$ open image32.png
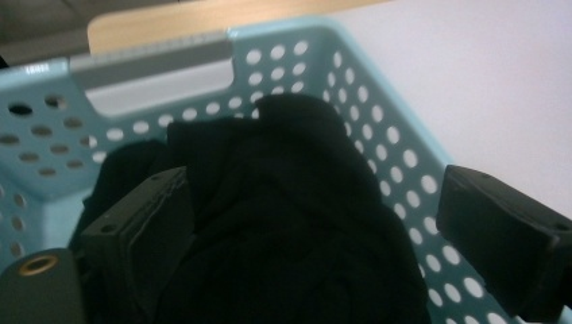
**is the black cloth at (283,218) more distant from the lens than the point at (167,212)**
yep

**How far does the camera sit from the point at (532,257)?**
6.4 centimetres

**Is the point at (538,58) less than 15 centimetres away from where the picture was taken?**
nope

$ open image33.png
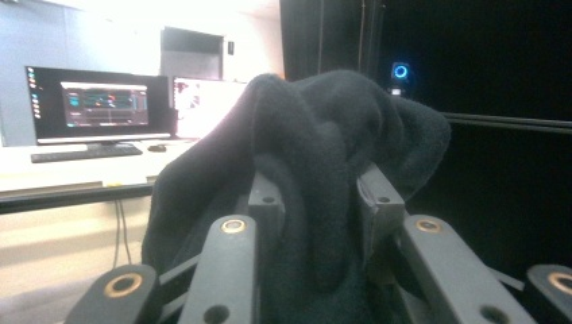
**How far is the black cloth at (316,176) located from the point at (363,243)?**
2.3 centimetres

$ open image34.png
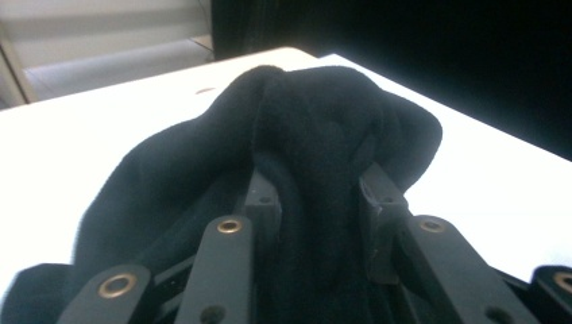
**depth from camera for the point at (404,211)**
7.5 centimetres

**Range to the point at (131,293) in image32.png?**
6.0 centimetres

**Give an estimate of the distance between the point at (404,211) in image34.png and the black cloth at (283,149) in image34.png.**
3.7 centimetres

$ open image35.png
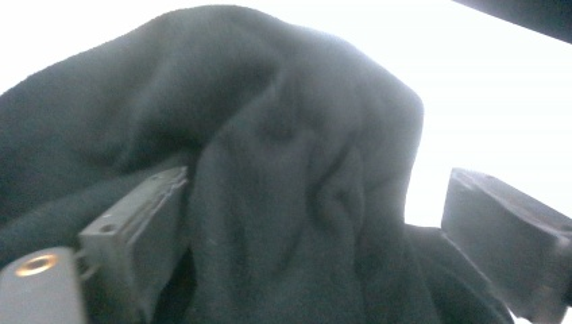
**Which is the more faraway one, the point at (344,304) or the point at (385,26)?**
the point at (385,26)

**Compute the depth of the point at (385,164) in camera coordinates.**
10.3 centimetres

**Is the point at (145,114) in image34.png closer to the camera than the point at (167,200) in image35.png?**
nope

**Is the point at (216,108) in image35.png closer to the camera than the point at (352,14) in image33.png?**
yep

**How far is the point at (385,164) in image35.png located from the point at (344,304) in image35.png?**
5.2 centimetres

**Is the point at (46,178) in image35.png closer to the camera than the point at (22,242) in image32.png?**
yep

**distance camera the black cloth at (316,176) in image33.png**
8.5 centimetres

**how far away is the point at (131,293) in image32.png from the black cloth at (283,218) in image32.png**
11.0 centimetres

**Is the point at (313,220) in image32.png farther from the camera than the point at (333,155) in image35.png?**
yep

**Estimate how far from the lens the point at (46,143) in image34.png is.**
25.1 centimetres

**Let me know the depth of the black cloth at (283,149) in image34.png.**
8.8 centimetres

